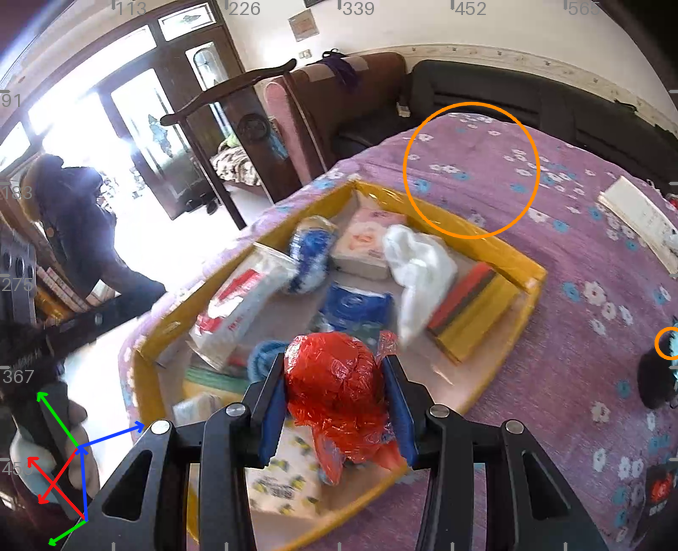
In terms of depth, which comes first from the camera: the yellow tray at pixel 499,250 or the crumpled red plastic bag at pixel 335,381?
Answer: The crumpled red plastic bag.
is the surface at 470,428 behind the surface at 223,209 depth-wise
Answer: Nope.
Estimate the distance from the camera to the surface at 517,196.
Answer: 10.5 in.
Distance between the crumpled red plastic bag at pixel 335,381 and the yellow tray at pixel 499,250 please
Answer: 6.9 in.
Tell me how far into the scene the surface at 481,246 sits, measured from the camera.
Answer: 7.7 in.
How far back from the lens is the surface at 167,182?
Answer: 89.9 in.
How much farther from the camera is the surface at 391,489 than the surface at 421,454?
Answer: 2.8 in.
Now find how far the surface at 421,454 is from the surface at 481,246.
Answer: 7.5 in.
